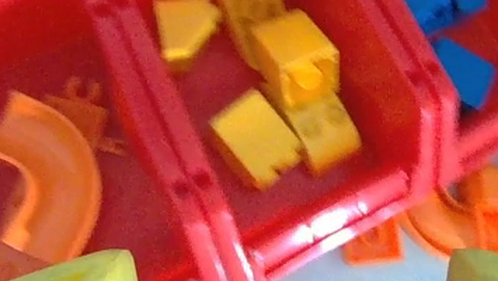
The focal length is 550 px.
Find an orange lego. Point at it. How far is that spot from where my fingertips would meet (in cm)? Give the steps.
Where the fingertips would meet: pixel (291, 280), depth ≈ 9.3 cm
Orange lego: pixel (376, 246), depth ≈ 30.5 cm
Ahead = object depth - fingertip depth = 30.5 - 9.3 = 21.2 cm
Right of the fingertips ≈ 4.9 cm
Down from the fingertips ≈ 6.1 cm
Straight-line distance = √(ahead² + right² + down²) = √(21.2² + 4.9² + 6.1²) = 22.6 cm
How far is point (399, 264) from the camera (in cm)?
31.6
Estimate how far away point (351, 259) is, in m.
0.299
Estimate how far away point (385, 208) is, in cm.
29.1
